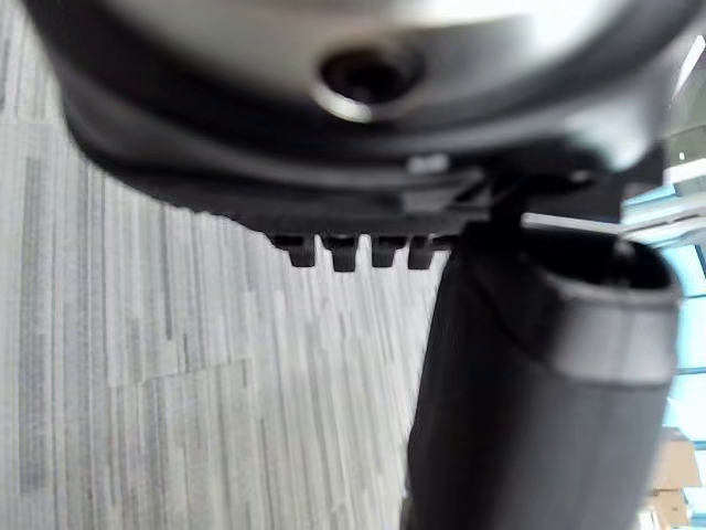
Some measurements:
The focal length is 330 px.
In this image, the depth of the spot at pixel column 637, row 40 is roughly thirty-five millimetres.
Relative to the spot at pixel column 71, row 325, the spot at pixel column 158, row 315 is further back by one hundred twenty millimetres.
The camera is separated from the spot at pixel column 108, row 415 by five hundred forty-nine millimetres.
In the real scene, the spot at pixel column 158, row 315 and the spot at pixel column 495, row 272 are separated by seven hundred thirty-six millimetres, point to point.
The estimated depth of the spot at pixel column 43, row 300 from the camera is four hundred ninety-eight millimetres.
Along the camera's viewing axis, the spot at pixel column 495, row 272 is forty-six millimetres out.
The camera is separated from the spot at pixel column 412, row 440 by sixty-five millimetres.
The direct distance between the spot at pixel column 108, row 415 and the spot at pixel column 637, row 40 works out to seven hundred thirty-one millimetres.
